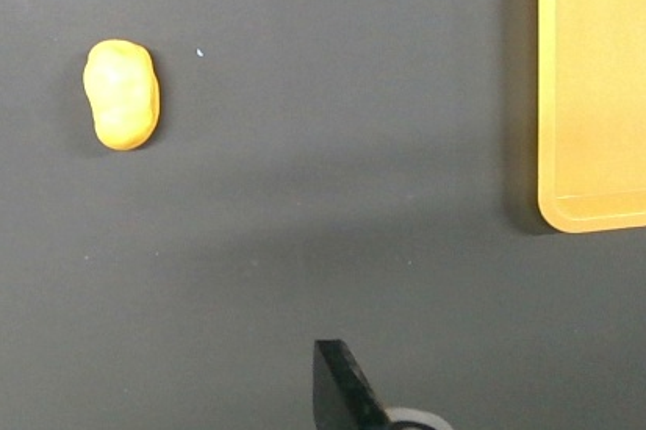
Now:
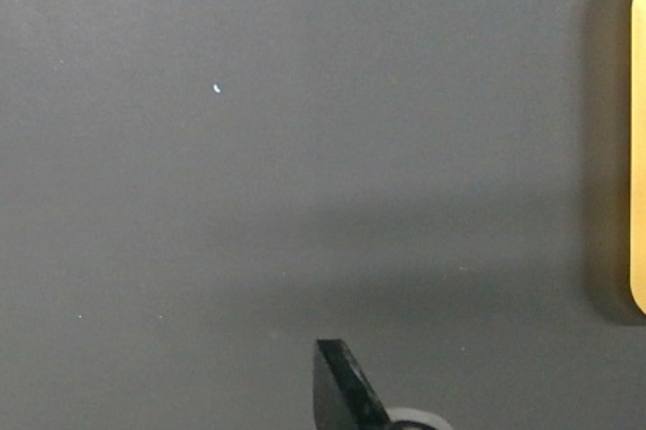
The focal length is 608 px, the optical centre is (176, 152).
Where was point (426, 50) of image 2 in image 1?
[376, 14]
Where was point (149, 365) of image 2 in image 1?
[148, 295]
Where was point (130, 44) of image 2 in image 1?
[122, 15]
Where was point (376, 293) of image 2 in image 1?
[339, 221]
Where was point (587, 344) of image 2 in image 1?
[506, 252]
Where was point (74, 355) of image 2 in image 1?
[82, 292]
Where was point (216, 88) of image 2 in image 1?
[199, 52]
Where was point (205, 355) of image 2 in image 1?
[197, 283]
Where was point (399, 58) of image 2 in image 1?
[354, 22]
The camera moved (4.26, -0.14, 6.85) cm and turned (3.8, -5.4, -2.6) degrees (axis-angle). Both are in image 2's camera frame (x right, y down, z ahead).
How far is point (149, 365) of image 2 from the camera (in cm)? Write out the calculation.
In image 1: (148, 295)
Lens distortion: small
With the camera's turn undone = (148, 295) rotated by (-3.8, 5.4, 2.6) degrees = (198, 338)
Disparity in x = 198 − 149 = 49 px
Pixels from centre = 198 − 176 = 22 px
Depth = (focal length × move right − pixels from centre × move ahead) ÷ disparity = (608 × 4.26 − 22 × 6.85) ÷ 49 = (2590.08 − 150.7) ÷ 49 = 2439.38 ÷ 49 = 49.8 cm
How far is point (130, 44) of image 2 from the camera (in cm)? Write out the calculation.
In image 1: (122, 15)
Lens distortion: small
With the camera's turn undone = (122, 15) rotated by (-3.8, 5.4, 2.6) degrees = (185, 56)
Disparity in x = 185 − 130 = 55 px
Pixels from centre = 185 − 176 = 9 px
Depth = (focal length × move right − pixels from centre × move ahead) ÷ disparity = (608 × 4.26 − 9 × 6.85) ÷ 55 = (2590.08 − 61.65) ÷ 55 = 2528.43 ÷ 55 = 46.0 cm
